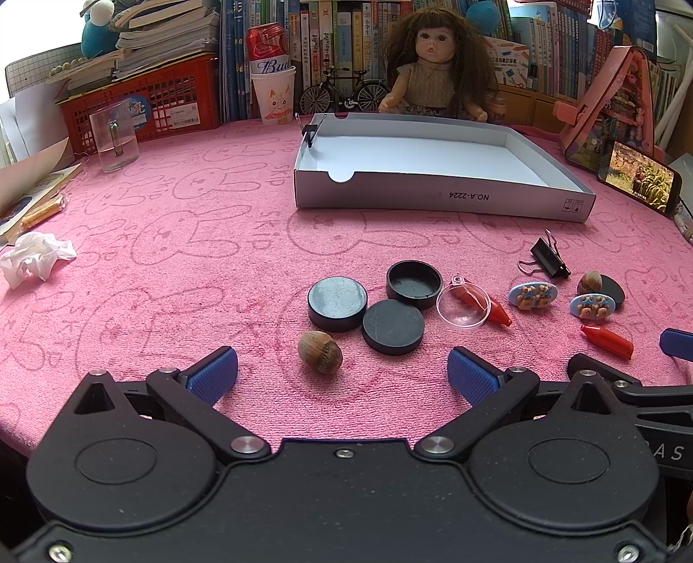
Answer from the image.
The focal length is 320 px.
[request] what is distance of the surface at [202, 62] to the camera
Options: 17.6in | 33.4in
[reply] 17.6in
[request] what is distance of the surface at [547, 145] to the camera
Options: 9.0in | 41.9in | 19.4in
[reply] 19.4in
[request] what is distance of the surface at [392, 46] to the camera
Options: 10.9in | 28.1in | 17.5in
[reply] 17.5in
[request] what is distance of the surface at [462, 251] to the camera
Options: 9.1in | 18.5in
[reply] 9.1in
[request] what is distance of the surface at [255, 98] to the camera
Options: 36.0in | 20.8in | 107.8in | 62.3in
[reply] 20.8in
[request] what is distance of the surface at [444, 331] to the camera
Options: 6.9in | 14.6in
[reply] 6.9in
